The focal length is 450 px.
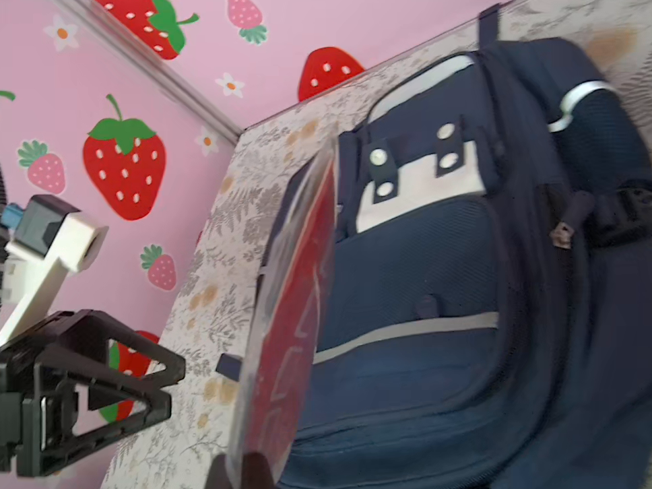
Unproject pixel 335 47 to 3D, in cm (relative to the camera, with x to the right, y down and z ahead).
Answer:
(1.0, -29.5, 72.6)

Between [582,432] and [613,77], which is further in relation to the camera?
[613,77]

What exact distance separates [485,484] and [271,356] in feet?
0.740

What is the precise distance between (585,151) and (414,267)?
140mm

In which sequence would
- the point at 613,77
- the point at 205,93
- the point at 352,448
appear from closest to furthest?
the point at 352,448 → the point at 613,77 → the point at 205,93

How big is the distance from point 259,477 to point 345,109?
26.27 inches

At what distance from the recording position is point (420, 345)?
0.989 ft

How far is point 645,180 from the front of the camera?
32.5 cm

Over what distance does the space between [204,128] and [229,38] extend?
0.227 meters

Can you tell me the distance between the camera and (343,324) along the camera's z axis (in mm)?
362

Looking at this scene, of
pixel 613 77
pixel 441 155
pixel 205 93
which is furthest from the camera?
pixel 205 93

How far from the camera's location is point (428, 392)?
28.3 centimetres

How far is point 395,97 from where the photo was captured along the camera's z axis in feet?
1.653

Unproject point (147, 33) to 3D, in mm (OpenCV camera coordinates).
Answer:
(-338, -374, 792)

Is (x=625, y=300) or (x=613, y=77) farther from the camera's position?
(x=613, y=77)

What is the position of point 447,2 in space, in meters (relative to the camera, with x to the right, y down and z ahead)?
(0.152, -0.298, 0.620)

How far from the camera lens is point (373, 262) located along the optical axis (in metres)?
0.374

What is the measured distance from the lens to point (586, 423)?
0.264 m

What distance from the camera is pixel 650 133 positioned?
39.5 cm

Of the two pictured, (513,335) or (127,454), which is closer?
(513,335)

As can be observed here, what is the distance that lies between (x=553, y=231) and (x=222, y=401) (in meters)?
0.426

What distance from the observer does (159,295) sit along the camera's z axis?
2.759 feet

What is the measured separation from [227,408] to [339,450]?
28.6 centimetres
